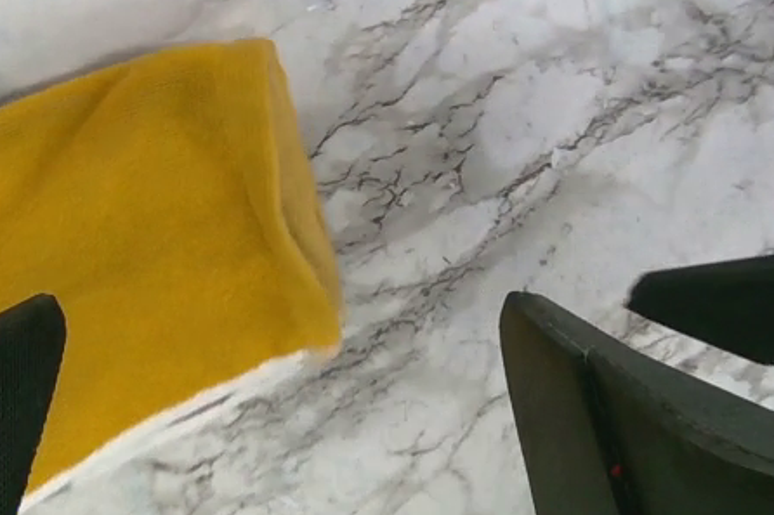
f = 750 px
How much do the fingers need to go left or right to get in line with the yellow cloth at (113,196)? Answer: Left 5.6 cm
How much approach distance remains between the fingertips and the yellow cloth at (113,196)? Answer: 7.5 cm
